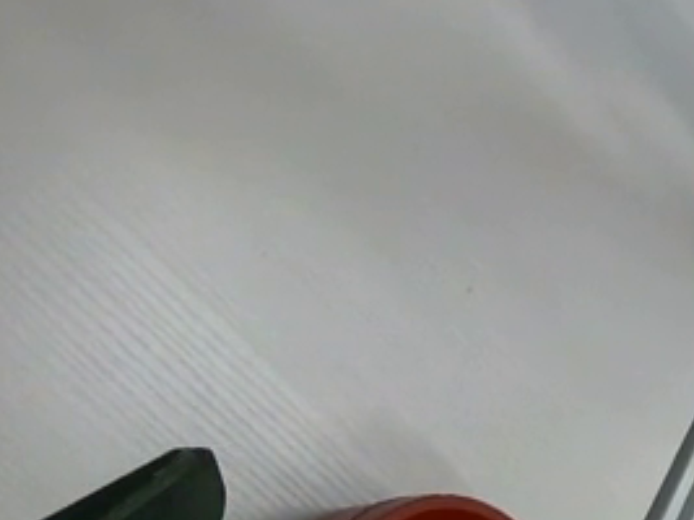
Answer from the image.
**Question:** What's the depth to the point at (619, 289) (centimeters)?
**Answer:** 53.9 cm

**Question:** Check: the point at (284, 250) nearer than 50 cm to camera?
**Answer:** yep

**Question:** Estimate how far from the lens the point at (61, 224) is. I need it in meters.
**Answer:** 0.386 m

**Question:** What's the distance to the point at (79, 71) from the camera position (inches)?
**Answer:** 16.0 in

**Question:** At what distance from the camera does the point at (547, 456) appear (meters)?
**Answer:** 0.483 m

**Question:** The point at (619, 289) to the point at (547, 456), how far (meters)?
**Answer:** 0.110 m

